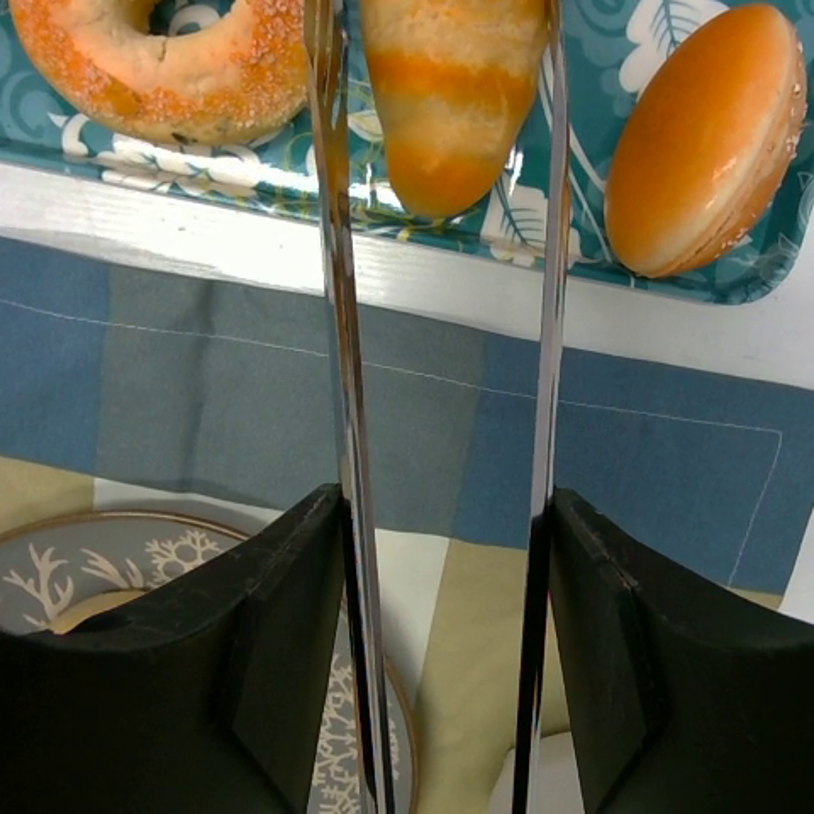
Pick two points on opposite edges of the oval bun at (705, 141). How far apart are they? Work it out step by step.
Actual size: about 5.2 cm
Edges: (636, 103), (780, 182)
Apparent size = sqrt((780 - 636)^2 + (182 - 103)^2) = 164 px
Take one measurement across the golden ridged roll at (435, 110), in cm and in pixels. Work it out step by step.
Actual size: about 4.9 cm
Edges: (375, 110), (529, 110)
Apparent size = 529 - 375 = 154 px
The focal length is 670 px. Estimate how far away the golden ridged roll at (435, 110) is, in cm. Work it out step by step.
Depth = focal length * actual size / apparent size = 670 * 4.9 / 154 = 21.3 cm
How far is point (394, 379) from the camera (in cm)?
24.8
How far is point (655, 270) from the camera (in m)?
0.21
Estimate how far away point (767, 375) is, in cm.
25.4
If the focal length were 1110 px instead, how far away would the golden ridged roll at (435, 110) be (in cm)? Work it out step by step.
Depth = focal length * actual size / apparent size = 1110 * 4.9 / 154 = 35.3 cm
